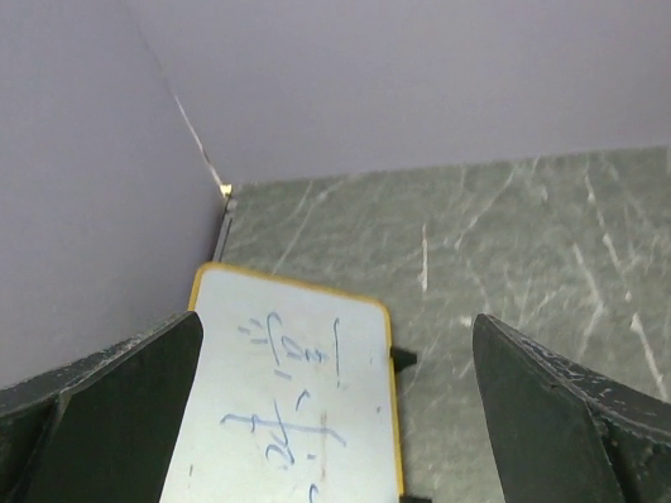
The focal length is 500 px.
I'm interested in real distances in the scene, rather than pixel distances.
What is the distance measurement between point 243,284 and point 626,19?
523 mm

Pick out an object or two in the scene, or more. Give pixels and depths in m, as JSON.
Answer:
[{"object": "white board", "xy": [293, 437], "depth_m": 0.424}]

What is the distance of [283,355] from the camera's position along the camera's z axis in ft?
1.548

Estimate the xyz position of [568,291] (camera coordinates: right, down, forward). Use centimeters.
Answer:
(26.6, 4.6, 55.3)

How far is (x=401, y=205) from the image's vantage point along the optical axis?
69.1 centimetres

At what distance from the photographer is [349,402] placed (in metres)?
0.466

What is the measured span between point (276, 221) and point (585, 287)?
0.415 m

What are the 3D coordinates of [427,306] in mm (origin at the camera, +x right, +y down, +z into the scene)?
(109, 65, 577)

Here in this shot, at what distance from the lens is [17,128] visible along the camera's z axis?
16.16 inches

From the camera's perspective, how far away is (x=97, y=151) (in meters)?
0.509

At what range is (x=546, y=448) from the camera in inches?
3.49

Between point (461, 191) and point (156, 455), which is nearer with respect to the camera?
point (156, 455)

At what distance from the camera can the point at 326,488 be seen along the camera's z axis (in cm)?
40.7

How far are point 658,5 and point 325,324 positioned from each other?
51.1 cm

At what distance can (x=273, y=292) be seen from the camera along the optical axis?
20.19 inches

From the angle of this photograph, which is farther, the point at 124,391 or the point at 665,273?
the point at 665,273

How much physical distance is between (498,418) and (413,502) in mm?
345

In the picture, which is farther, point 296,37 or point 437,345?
point 296,37
